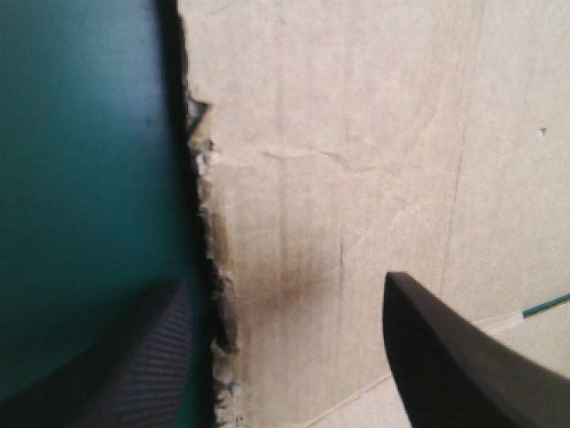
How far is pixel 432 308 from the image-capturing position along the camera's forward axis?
0.095 metres

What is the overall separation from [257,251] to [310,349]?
0.049 m

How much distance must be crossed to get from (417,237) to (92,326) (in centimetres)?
11.7

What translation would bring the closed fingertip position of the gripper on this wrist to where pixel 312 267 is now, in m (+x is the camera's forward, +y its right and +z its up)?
(0.025, 0.008, 0.007)

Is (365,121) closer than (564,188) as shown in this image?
Yes

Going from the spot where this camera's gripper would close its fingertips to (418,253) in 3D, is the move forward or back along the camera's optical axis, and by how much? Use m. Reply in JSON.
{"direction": "forward", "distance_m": 0.054}

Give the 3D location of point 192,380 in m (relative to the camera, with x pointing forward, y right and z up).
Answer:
(0.139, -0.028, -0.059)

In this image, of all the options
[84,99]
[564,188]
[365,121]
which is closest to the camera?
[84,99]

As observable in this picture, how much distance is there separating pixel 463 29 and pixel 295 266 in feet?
0.313

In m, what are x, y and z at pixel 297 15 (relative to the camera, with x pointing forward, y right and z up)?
(0.113, 0.004, 0.045)

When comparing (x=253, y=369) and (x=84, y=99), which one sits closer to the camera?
(x=84, y=99)

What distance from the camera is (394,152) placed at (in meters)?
0.147

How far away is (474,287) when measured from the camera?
0.204 metres

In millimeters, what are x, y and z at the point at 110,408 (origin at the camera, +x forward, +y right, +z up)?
(69, -27, -34)

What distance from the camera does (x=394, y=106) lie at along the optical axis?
5.52 inches

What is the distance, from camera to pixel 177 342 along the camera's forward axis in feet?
0.346

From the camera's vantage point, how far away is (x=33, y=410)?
0.064 metres

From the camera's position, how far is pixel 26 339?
0.108 meters

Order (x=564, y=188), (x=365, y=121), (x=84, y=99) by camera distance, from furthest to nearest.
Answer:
1. (x=564, y=188)
2. (x=365, y=121)
3. (x=84, y=99)

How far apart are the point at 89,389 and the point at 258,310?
74 millimetres

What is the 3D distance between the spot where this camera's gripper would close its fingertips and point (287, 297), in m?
0.024

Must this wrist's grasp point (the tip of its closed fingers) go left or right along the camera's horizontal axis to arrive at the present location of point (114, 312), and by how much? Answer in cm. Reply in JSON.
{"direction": "left", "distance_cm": 4.6}

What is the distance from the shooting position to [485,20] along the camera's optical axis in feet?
0.494

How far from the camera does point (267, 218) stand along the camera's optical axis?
129mm

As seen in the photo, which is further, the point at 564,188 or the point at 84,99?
the point at 564,188

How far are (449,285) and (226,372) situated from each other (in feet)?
0.348

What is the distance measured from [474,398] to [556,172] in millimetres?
167
